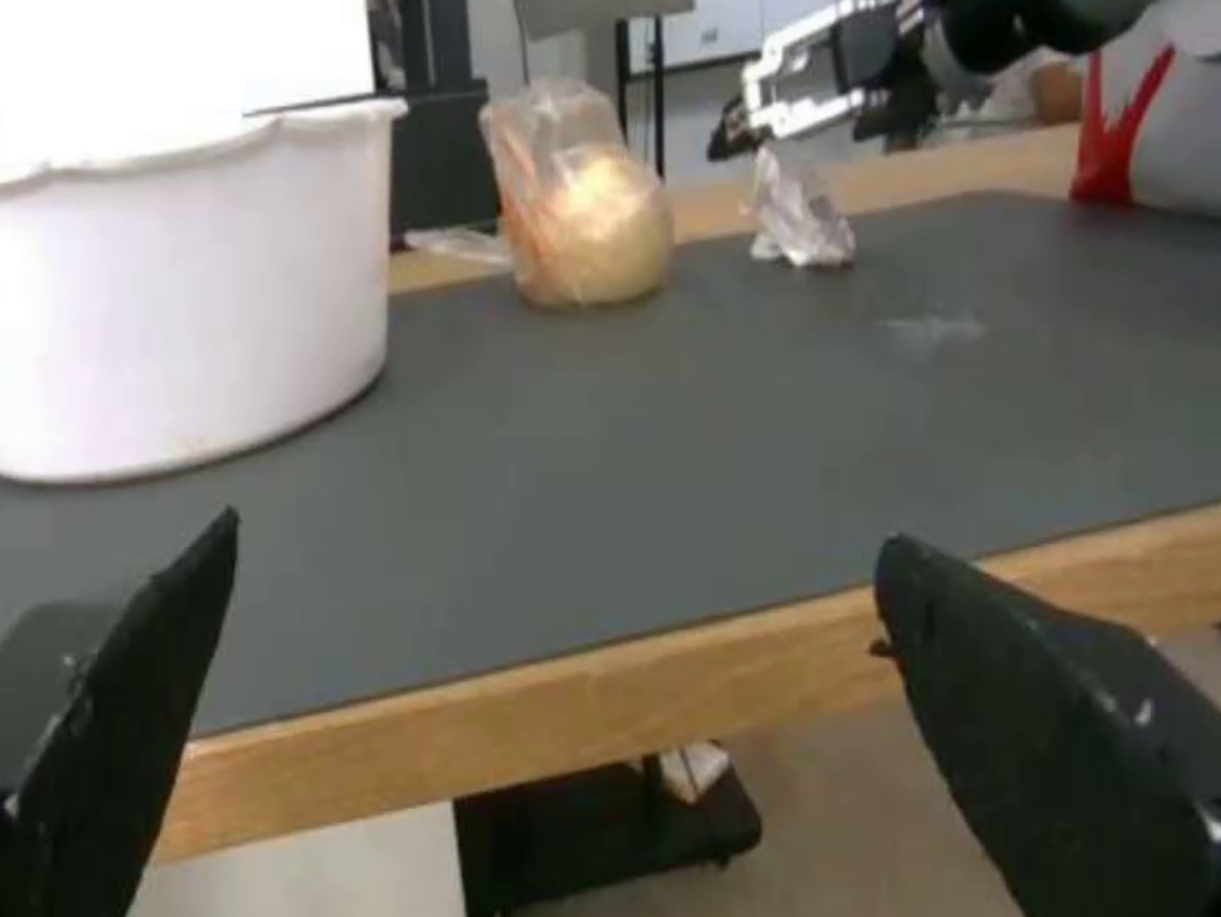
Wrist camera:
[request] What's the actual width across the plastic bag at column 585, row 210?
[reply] 84 mm
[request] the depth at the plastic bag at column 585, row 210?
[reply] 436 mm
